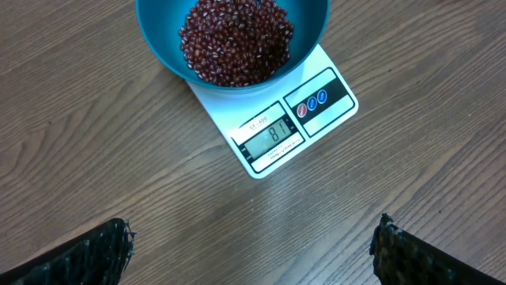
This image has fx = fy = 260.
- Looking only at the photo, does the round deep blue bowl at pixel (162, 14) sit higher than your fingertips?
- yep
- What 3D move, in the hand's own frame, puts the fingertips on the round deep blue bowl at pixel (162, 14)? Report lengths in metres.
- left: 0.090 m, up: 0.075 m, forward: 0.211 m
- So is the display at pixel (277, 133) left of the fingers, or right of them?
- right
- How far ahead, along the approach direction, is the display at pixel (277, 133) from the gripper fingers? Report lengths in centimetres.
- ~19.4 cm
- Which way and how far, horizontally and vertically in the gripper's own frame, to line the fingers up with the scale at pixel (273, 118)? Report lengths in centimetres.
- right: 2.2 cm, down: 3.0 cm
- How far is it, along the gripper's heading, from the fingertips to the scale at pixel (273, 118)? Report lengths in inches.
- ~8.0 in
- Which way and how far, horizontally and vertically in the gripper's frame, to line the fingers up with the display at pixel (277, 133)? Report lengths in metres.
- right: 0.026 m, down: 0.045 m
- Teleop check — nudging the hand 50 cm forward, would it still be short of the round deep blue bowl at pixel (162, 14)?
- nope
